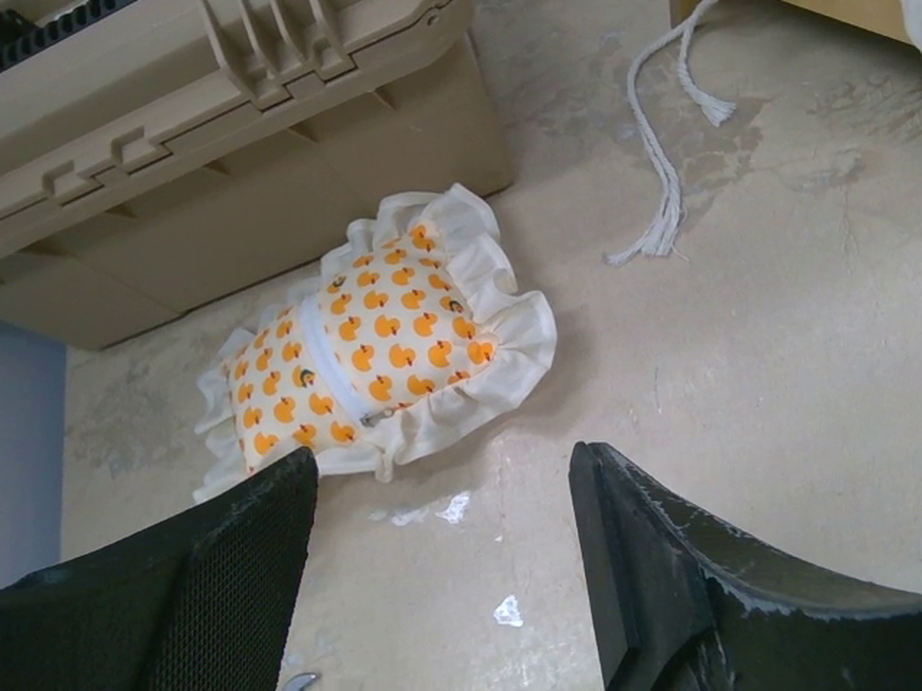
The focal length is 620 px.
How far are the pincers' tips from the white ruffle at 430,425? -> approximately 221 mm
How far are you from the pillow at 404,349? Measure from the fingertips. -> approximately 234 mm
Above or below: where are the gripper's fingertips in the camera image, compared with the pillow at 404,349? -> below
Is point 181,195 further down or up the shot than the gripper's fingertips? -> up
